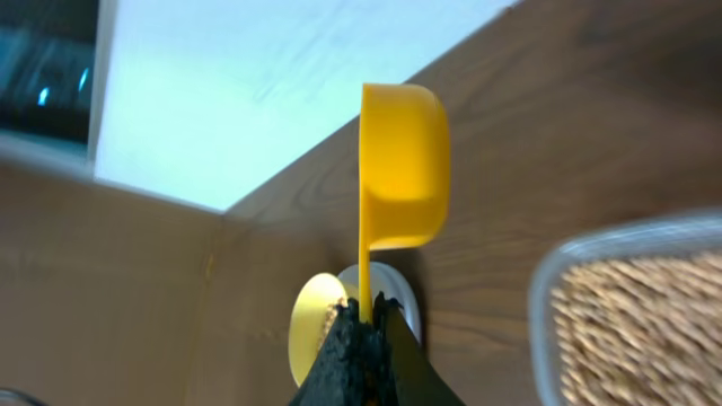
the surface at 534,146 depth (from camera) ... 32.6 centimeters
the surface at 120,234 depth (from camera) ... 96.4 centimeters
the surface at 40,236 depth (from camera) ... 86.6 centimeters
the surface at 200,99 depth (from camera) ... 60.0 centimeters
